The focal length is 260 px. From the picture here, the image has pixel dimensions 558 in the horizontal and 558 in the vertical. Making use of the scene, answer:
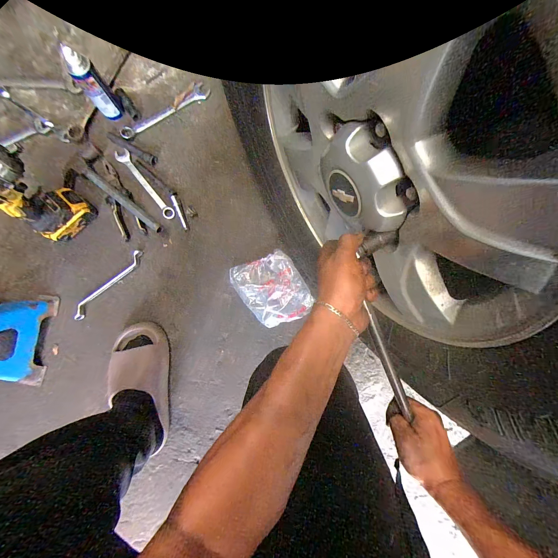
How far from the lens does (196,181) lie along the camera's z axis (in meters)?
0.660

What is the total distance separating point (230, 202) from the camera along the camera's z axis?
0.674 m

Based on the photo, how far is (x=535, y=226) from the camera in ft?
0.561

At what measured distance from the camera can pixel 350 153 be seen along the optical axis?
0.269 meters

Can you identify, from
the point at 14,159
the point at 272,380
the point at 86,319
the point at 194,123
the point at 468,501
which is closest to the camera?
the point at 272,380

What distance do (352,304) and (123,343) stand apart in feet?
1.725

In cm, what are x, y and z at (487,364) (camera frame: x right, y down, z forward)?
(20.9, 8.6, 25.8)

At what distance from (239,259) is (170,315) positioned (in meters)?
0.218

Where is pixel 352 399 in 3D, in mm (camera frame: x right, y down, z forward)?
(108, 176, 378)

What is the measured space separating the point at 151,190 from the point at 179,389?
49.0 cm

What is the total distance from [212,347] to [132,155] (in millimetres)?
531

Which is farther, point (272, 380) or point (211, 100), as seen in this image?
point (211, 100)

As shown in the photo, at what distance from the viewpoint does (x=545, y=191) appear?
0.534ft

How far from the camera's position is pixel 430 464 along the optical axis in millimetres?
325

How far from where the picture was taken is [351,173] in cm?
27.9

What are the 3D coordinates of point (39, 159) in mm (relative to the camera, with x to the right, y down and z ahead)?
(-654, -328, 704)

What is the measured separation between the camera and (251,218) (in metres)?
0.674

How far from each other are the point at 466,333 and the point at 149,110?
2.768ft

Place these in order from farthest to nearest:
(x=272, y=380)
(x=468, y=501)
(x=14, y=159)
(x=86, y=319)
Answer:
1. (x=86, y=319)
2. (x=14, y=159)
3. (x=468, y=501)
4. (x=272, y=380)

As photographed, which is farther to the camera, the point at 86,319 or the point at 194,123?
the point at 194,123

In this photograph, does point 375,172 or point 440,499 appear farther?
point 440,499

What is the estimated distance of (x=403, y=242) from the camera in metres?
0.299

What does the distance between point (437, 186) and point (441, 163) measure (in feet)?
0.059
